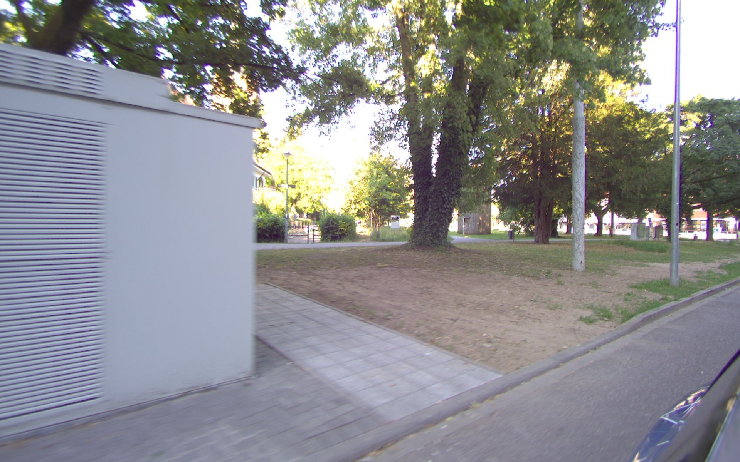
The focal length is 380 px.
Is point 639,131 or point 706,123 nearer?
point 639,131

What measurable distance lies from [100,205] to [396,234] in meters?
23.4

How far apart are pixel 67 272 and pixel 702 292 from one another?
36.0 ft

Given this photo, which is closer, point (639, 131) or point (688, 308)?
point (688, 308)

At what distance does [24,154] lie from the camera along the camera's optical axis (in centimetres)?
250

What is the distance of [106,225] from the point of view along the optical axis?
2.80 m

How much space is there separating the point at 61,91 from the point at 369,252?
10.3 meters

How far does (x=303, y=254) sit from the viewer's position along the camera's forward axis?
43.7 feet

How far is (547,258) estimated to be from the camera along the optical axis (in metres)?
13.0

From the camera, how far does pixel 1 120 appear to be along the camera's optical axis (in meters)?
2.43

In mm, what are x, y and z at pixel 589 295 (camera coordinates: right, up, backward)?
(4456, -1327, -7593)

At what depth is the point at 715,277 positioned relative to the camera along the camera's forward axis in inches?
434

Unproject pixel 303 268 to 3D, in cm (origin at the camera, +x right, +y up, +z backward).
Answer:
(-158, -103, -987)

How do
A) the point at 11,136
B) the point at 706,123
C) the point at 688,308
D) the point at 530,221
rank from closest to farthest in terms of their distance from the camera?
the point at 11,136
the point at 688,308
the point at 706,123
the point at 530,221

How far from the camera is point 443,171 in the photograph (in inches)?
512

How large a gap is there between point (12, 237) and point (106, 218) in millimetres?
525

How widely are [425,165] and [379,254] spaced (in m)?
4.11

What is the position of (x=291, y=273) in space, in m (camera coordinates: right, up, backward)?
(-1.76, -1.09, -9.22)

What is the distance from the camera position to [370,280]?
28.0 ft

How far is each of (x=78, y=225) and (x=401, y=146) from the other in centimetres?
1158

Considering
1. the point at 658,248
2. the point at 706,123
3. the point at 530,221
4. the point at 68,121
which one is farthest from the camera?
the point at 530,221

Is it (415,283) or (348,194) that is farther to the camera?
(348,194)

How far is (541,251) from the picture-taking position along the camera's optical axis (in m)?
15.9
